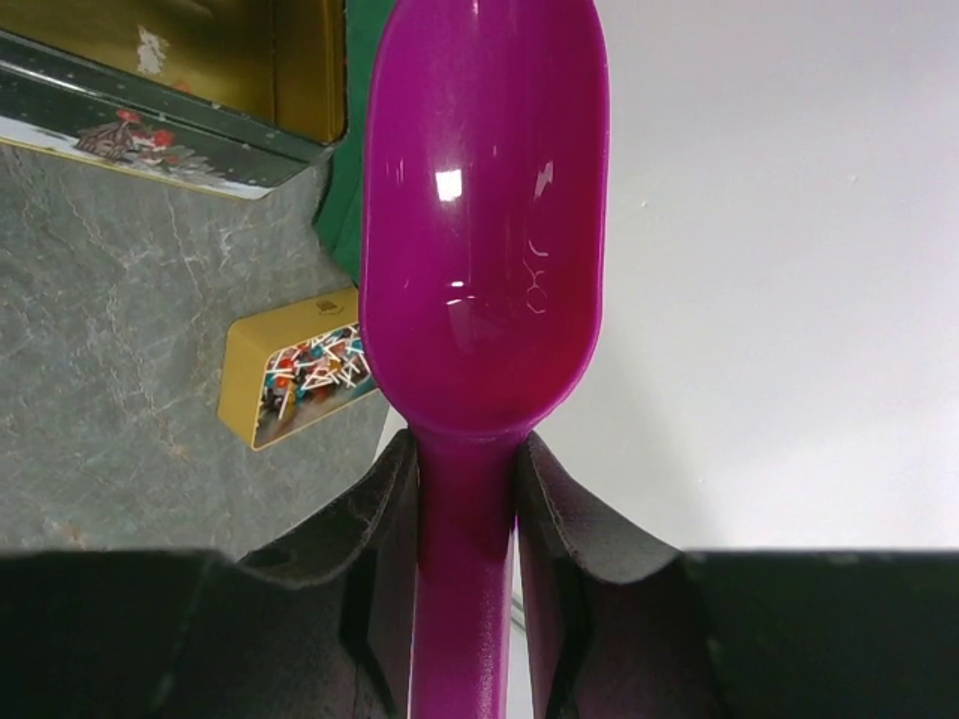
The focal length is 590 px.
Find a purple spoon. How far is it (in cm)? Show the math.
Location: (487, 128)
Opposite edges: (370, 355), (588, 362)
Size in the image = √((588 - 370)² + (362 - 355)²) = 218 px
True size ≈ 4.8 cm
Distance from the camera = focal length · true size / size in the image = 590 · 4.8 / 218 = 13.0 cm
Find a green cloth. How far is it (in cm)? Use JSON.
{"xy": [337, 223], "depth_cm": 50.5}
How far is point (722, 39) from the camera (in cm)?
48.9
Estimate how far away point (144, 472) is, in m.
0.504
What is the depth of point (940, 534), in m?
0.524
